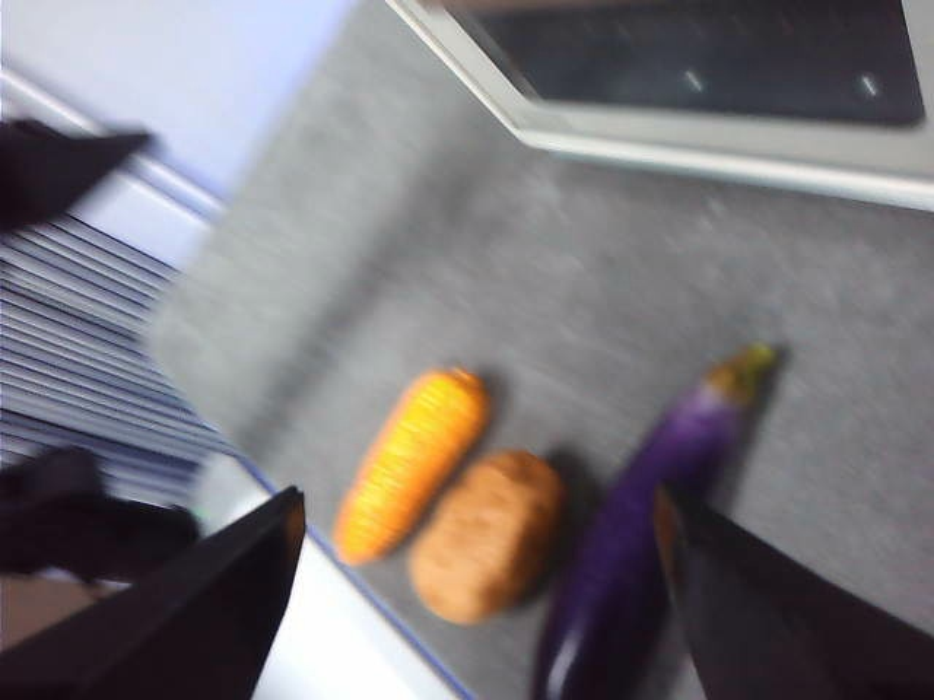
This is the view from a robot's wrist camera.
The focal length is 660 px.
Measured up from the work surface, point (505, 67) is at 87 mm.
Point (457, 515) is 52 mm above the work surface.
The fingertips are 215 mm off the work surface.
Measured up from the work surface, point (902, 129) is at 66 mm.
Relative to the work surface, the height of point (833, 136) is 55 mm.
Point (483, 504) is 49 mm above the work surface.
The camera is 314 mm above the work surface.
